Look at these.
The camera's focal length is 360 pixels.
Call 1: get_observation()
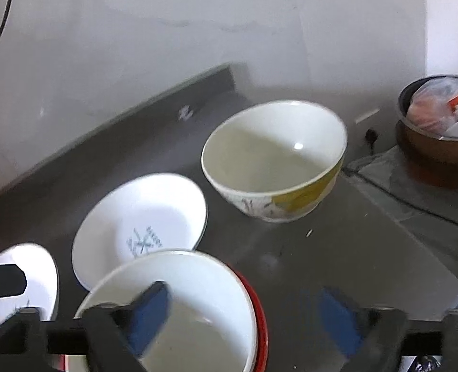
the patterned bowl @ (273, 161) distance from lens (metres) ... 0.421
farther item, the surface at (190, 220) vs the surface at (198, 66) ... surface at (198, 66)
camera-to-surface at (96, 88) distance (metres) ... 0.529
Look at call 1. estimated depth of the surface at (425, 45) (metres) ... 0.768
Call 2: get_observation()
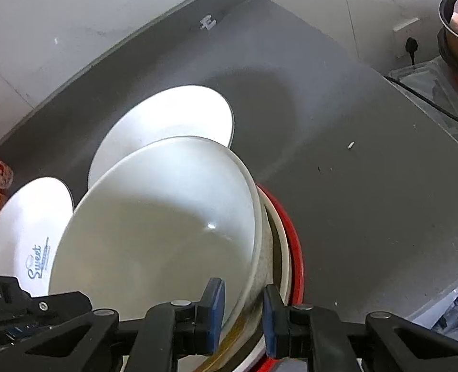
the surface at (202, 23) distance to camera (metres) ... 0.505
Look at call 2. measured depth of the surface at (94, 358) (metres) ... 0.067
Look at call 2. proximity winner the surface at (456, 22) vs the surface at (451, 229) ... surface at (451, 229)
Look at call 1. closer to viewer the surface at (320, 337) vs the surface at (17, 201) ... surface at (320, 337)
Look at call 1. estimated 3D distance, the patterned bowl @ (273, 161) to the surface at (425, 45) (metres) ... 0.663
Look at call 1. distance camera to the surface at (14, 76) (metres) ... 0.457
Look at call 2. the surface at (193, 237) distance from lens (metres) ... 0.217
